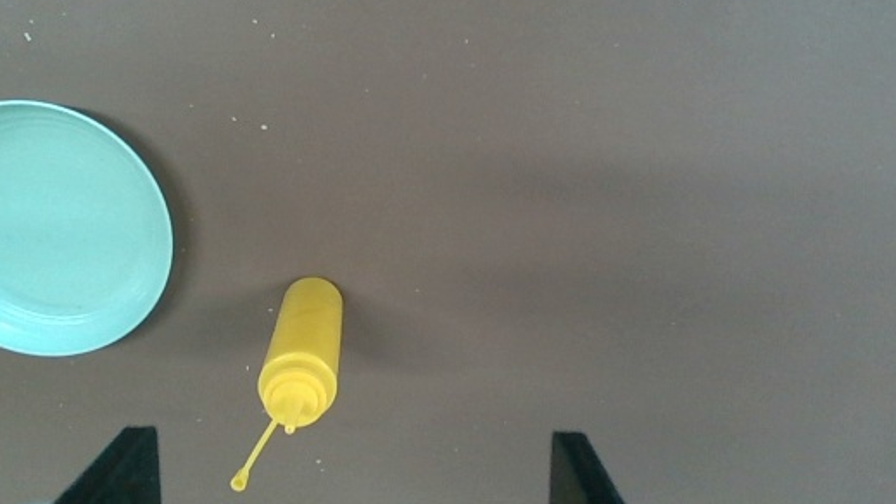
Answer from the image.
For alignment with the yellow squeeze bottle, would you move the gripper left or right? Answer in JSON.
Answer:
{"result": "left"}
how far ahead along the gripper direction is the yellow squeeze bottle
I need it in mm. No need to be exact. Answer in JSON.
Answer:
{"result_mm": 225}
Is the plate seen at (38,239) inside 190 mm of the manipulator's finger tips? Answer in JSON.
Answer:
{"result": false}
